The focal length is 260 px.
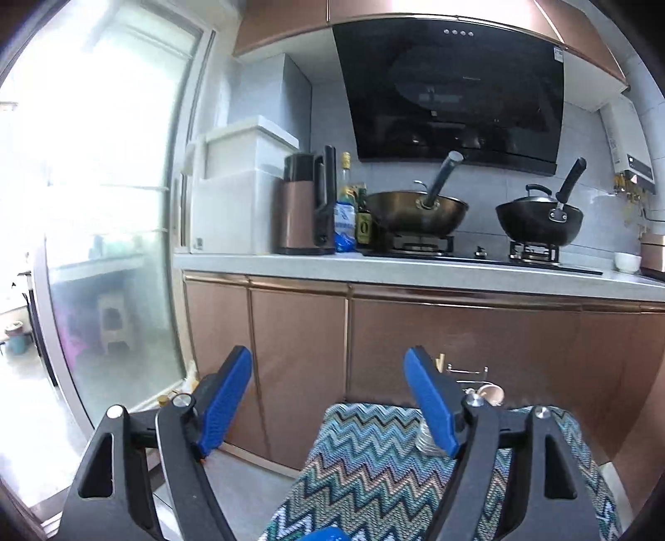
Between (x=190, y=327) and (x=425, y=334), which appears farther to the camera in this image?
(x=190, y=327)

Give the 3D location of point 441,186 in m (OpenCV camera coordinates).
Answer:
(0.245, -0.206, 0.495)

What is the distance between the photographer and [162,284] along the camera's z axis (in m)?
0.85

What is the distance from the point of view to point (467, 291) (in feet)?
1.48

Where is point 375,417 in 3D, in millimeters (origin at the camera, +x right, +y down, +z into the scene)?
(102, 303, 500)

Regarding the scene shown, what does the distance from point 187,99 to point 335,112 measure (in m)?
0.68

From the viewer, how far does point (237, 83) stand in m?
0.80

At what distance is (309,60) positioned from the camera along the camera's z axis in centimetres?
79.2

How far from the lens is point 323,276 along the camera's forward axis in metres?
0.54

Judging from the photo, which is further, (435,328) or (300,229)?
(300,229)

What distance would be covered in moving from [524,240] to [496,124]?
0.47m

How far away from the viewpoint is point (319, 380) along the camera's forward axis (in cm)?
59.5

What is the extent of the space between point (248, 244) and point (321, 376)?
36.7 cm

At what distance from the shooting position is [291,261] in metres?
0.56

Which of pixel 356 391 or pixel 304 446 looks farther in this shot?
pixel 304 446

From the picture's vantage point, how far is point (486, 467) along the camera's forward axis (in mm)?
45

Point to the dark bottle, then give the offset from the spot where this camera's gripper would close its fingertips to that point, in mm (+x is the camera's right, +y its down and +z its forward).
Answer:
(363,227), offset (133, -241, 841)

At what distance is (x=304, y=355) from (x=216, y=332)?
0.28 m
